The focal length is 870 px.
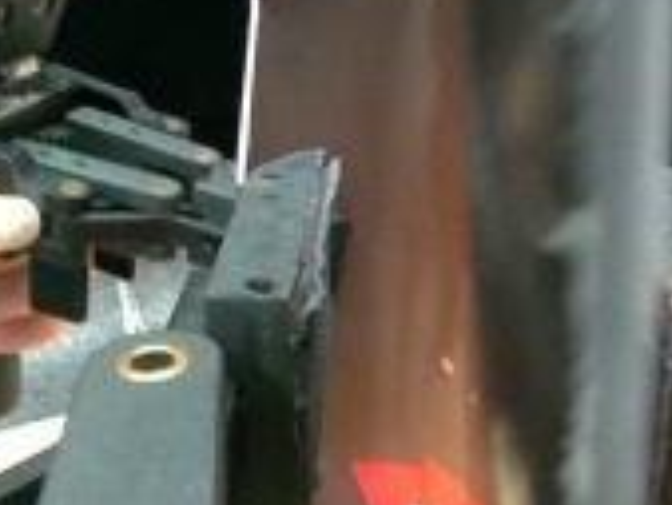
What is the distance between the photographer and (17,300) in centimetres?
26.4

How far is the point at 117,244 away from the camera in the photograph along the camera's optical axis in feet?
0.74

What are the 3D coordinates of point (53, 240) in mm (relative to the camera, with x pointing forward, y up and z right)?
(220, 3, -71)

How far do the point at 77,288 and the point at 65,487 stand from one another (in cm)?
18.8

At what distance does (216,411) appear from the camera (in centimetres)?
6.7

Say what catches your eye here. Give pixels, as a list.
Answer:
- magazine (554, 184)

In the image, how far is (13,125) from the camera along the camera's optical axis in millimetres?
236

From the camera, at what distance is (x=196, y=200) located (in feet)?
0.76

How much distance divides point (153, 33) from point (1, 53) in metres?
1.05

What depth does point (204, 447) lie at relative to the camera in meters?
0.06

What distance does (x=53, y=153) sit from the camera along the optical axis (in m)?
0.23

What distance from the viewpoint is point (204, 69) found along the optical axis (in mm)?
1297

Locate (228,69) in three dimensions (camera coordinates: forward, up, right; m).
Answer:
(1.314, 0.283, -0.164)
